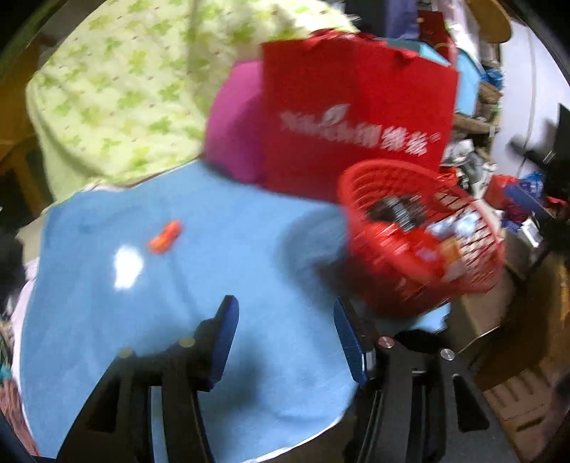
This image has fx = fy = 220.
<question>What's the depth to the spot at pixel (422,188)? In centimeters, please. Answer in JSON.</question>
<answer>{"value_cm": 29.9}</answer>
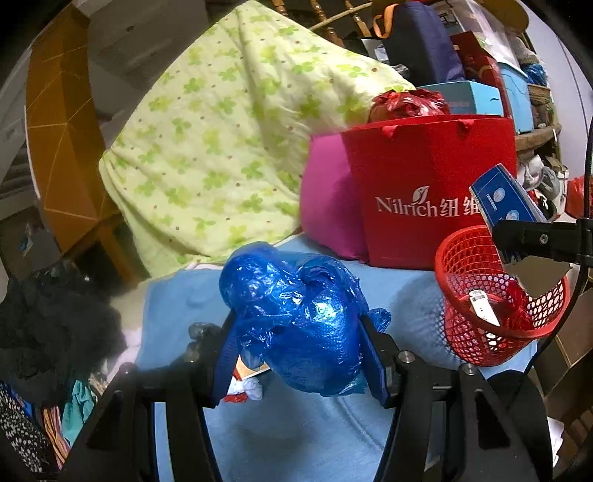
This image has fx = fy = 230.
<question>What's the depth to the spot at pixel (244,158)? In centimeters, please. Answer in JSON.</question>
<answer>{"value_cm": 100.4}</answer>
